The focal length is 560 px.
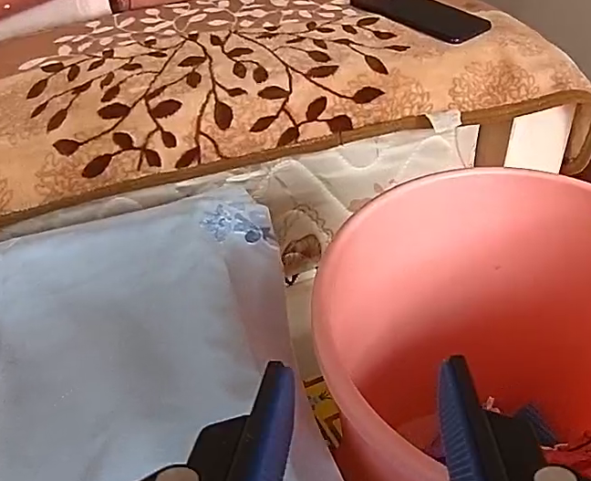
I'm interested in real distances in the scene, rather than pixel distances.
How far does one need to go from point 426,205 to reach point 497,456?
24.7 cm

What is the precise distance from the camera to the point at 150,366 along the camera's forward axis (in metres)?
0.27

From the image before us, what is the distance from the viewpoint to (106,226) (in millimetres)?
325

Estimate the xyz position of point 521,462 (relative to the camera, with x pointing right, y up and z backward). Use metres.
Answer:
(0.036, -0.037, -0.082)

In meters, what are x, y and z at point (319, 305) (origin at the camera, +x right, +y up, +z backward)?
(0.010, -0.028, -0.245)

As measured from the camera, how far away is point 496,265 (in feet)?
1.17

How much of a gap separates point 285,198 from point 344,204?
0.06 m

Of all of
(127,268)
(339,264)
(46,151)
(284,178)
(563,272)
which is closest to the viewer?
(339,264)

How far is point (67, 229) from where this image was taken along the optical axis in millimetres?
323

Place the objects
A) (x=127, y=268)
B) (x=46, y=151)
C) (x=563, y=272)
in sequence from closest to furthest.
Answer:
(x=127, y=268), (x=563, y=272), (x=46, y=151)

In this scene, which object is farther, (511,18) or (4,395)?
(511,18)

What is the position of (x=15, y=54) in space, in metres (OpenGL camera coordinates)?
(-0.301, 0.192, -0.520)

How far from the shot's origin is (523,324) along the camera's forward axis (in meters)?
0.38

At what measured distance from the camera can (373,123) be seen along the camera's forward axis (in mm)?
477

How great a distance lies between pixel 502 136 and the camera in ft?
1.82

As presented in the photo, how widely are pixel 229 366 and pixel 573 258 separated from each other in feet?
0.74

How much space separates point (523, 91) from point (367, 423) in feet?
1.40

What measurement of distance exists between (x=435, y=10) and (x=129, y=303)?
0.47m

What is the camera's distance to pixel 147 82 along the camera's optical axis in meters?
0.47

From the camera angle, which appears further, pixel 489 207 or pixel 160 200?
pixel 160 200

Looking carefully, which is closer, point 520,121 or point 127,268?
point 127,268

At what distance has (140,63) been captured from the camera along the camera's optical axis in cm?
48.5

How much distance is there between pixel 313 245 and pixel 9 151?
0.30 meters
